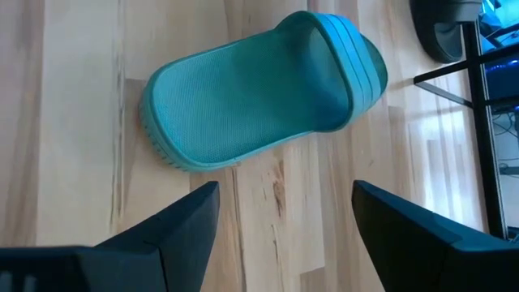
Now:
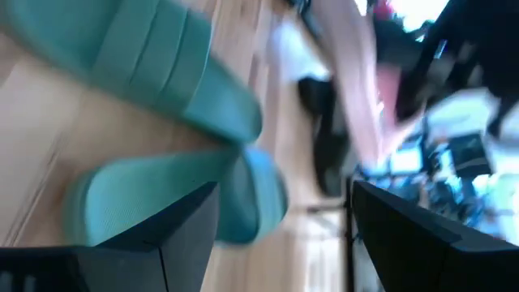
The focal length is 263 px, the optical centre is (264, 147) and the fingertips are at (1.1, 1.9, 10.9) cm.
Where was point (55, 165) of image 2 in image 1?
[124, 85]
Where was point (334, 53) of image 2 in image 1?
out of view
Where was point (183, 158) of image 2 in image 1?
[248, 46]
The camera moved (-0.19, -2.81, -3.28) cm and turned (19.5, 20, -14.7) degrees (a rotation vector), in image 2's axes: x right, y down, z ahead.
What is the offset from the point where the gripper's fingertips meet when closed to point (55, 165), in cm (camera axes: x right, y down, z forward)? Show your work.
Same point in image 1: (124, 85)
Lens distortion: small
With the camera's turn undone = (124, 85) rotated by (-19.5, -20, 14.7) degrees = (2, 116)
Disparity in x = 2 - 55 = -53 px
Pixels from centre = 2 - 264 = -262 px
Depth = (focal length * move right - pixels from centre * move ahead) / disparity = (263 * (-0.19) - (-262) * (-3.28)) / (-53) = (-49.97 - 859.36) / (-53) = -909.33 / (-53) = 17.2 cm
Right of the camera: about -13.8 cm
Down from the camera: about 1.1 cm
From the fingertips = (right, down, depth) - fingertips = (-13.8, 1.1, 17.2) - (1.1, 1.9, 10.9) = (-14.9, -0.8, 6.3) cm
Between the fingers? no
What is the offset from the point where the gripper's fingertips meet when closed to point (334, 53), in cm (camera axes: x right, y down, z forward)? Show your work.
Same point in image 1: out of view, so can't triangulate
Depth: about 19.4 cm
Right of the camera = (x - centre x) * depth / focal length = (334 - 264) * 19.4 / 263 = 5.2 cm
Down from the camera = (y - centre y) * depth / focal length = (53 - 147) * 19.4 / 263 = -6.9 cm
From the fingertips = (right, down, depth) - fingertips = (5.2, -6.9, 19.4) - (1.1, 1.9, 10.9) = (4.1, -8.8, 8.5) cm
Between the fingers? no
